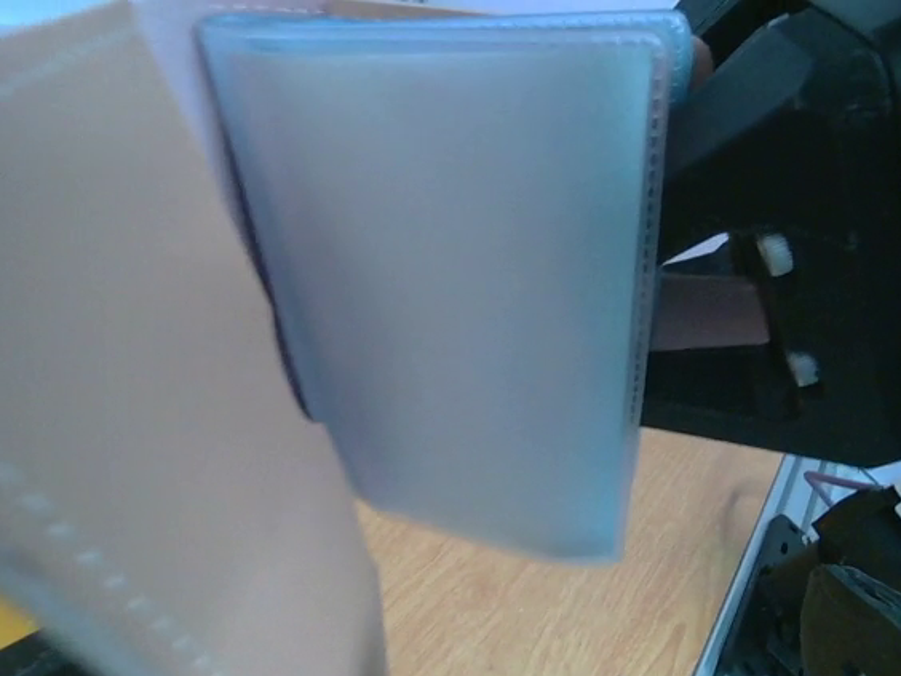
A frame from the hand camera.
Which horizontal and vertical shift centers the end effector on the card holder at <496, 379> (centimetres)? Return JSON. Positive means right and down.
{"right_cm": -0.2, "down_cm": -3.0}

If the hand keeps moving straight where it points, how far until the fingertips are level with the card holder at <496, 379> (centimetres)? Return JSON.
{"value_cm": 1.5}

